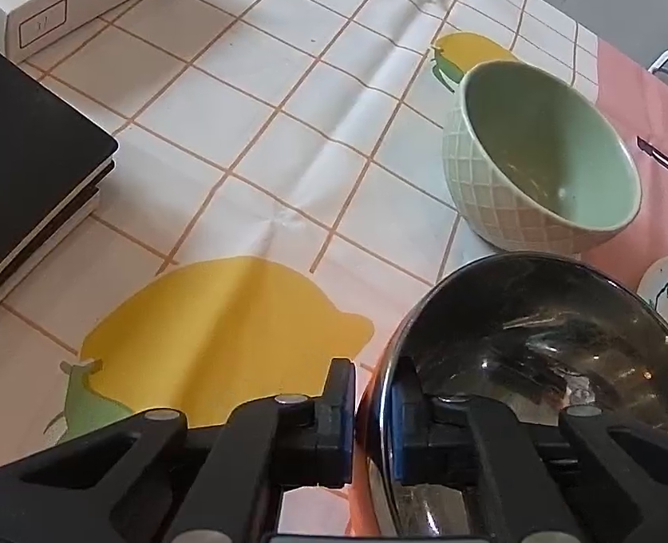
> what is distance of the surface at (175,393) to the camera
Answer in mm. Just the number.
188
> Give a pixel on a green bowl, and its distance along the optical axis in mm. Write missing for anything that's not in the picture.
(543,157), 282 mm
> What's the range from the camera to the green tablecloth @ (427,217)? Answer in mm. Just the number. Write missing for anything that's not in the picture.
missing
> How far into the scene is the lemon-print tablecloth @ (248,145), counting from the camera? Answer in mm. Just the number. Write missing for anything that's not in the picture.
251
